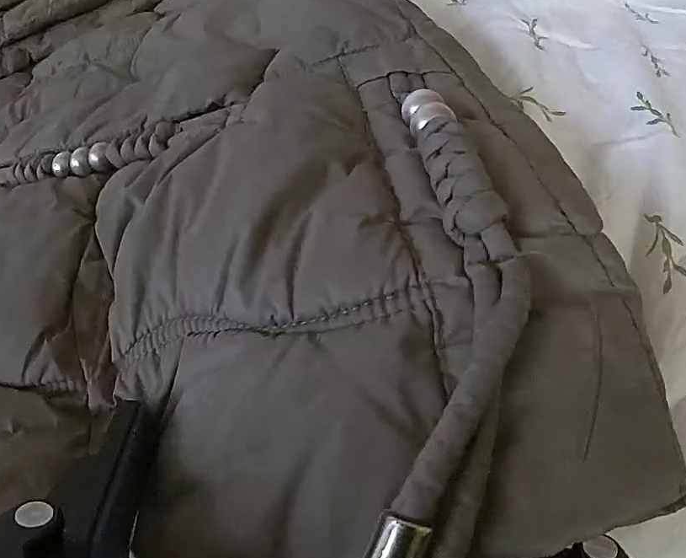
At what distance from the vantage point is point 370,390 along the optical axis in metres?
0.09

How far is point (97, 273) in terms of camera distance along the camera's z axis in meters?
0.13

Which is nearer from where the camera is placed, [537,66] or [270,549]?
[270,549]

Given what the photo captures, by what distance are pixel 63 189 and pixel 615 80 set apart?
0.703 feet

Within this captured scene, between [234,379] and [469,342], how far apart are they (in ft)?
0.15

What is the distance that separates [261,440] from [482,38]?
196mm

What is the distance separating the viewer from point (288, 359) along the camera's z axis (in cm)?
9.5

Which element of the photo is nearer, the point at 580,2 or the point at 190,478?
the point at 190,478

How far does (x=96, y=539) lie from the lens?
0.207ft

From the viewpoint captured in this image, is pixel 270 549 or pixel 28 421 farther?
pixel 28 421

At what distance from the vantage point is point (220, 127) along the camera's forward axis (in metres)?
0.15

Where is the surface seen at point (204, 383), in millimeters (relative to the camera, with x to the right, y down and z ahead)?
(-27, 21, 99)

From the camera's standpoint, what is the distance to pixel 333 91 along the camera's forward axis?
0.14 meters

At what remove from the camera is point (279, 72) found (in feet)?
0.56

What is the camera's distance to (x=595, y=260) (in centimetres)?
9.4

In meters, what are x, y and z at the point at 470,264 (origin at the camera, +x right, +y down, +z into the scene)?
(0.024, -0.003, 0.095)

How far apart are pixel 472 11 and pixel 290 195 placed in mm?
182

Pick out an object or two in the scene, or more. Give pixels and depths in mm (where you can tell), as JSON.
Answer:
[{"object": "grey-brown quilted jacket", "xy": [164, 249], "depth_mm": 123}, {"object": "white leaf-print sheet", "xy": [669, 81]}]
